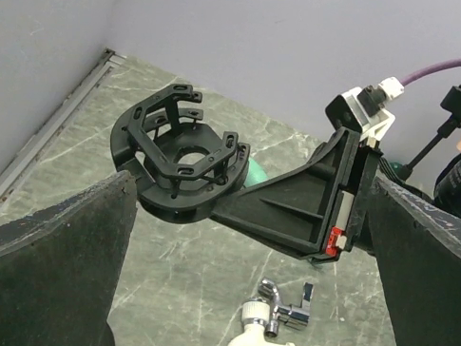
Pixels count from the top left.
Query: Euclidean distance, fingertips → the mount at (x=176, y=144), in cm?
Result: 19.3 cm.
